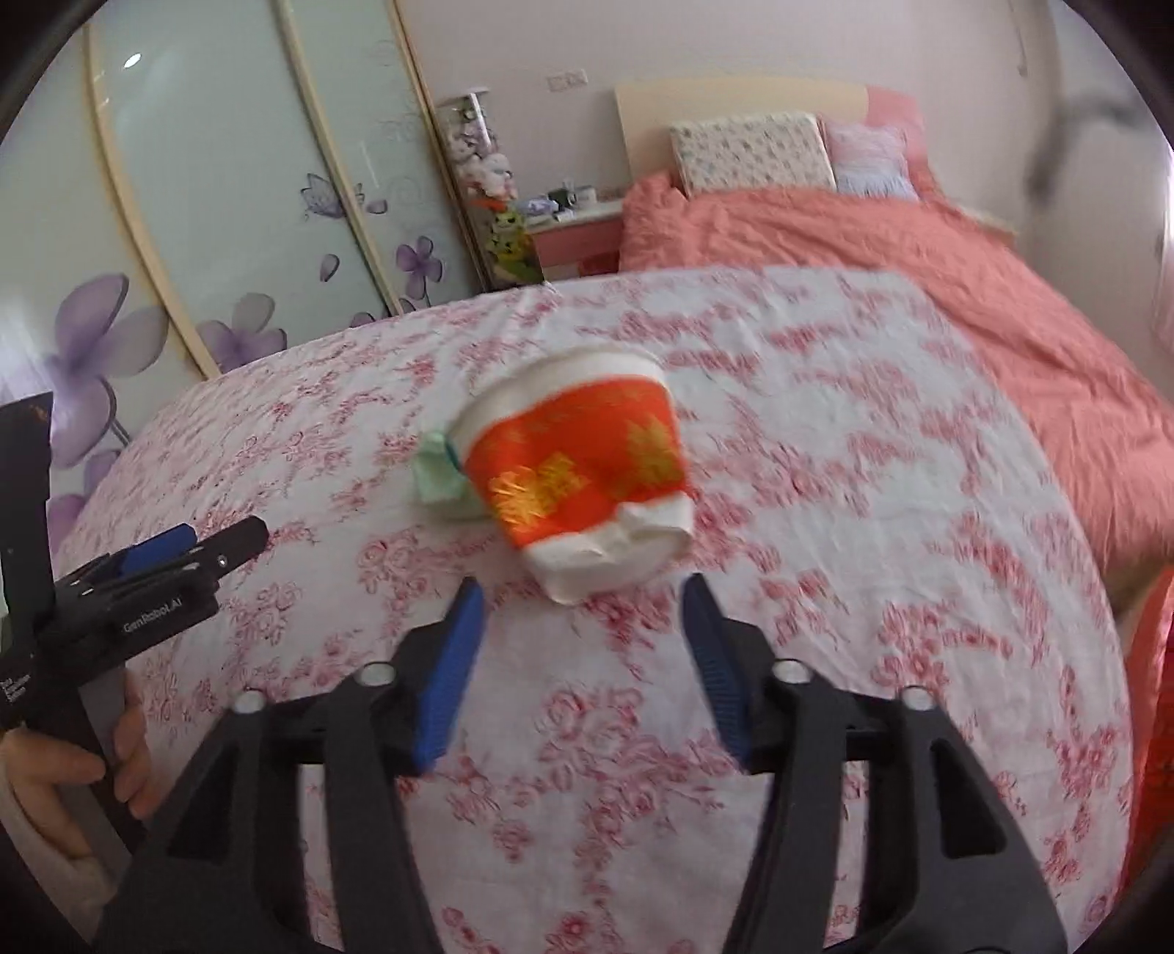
Depth comparison of the flowered tablecloth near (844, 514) and the crumpled green wrapper: the farther is the crumpled green wrapper.
The real width of the crushed orange paper cup is roughly 7.2 cm.
The crushed orange paper cup near (580, 470) and the flowered tablecloth sit about 10.6 cm from each other.
